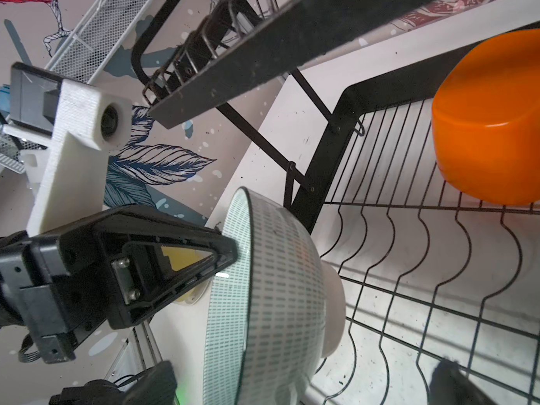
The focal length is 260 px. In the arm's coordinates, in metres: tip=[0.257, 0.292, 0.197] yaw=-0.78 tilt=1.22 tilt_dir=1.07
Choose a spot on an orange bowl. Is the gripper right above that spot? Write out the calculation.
Orange bowl: pixel (516, 116)
Going straight down, the gripper lands at: (300, 374)
Gap right in the image: about 0.120 m
Gap up in the image: about 0.137 m
Image right, in the arm's axes = (cos(yaw), sin(yaw)) = (cos(-0.78), sin(-0.78)) = (0.711, -0.703)
Image up, in the arm's axes = (-sin(yaw), cos(yaw)) = (0.703, 0.711)
Move = gap right * image right + gap up * image up = 0.120 * (0.711, -0.703) + 0.137 * (0.703, 0.711) = (0.182, 0.013) m
New position = tip + move = (0.257, 0.292) + (0.182, 0.013) = (0.439, 0.305) m
Length of the move = sqrt(0.182^2 + 0.013^2) = 0.182 m
Lined up (within 0.02 m)? 0.182 >= 0.02, so no
